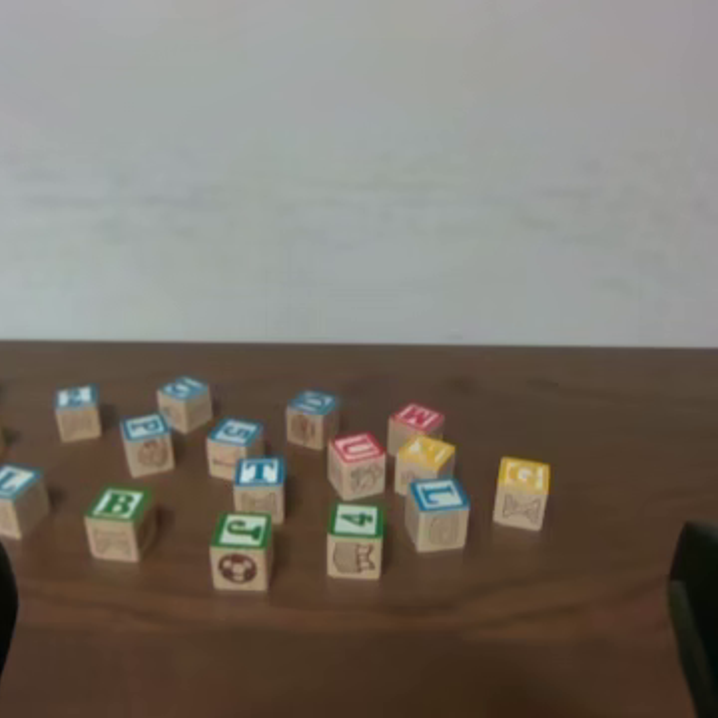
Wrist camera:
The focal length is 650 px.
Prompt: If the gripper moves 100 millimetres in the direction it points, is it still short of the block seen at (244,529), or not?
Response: yes

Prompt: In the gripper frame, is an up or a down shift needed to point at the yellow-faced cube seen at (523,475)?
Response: down

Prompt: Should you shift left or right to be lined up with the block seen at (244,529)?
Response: left

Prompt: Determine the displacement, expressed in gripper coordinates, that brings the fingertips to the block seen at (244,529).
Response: 48 millimetres left, 164 millimetres down, 212 millimetres forward

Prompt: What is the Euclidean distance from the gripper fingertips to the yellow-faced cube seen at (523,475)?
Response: 333 millimetres

